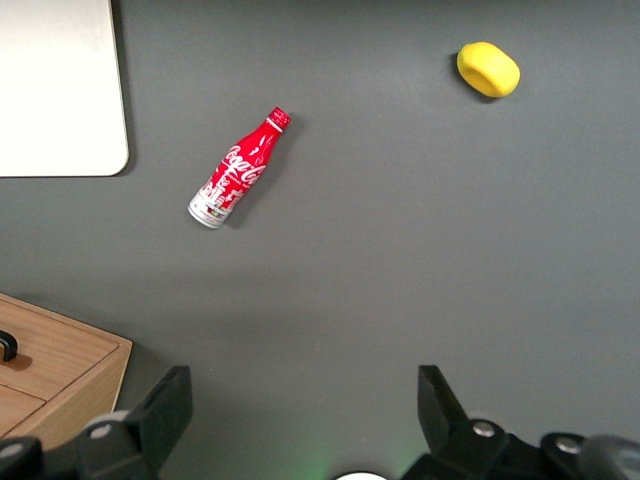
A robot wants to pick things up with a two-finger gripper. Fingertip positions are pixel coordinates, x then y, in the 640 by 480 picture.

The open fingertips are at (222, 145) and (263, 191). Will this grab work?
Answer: Yes

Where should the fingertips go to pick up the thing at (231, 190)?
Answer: [[224, 150], [263, 184]]

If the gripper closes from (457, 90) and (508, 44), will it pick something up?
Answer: Yes

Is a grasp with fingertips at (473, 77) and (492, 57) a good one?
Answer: No

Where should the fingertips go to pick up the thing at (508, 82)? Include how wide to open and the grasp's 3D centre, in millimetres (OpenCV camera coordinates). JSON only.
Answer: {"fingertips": [[458, 84], [516, 58]], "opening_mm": 80, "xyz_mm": [217, -226, 511]}

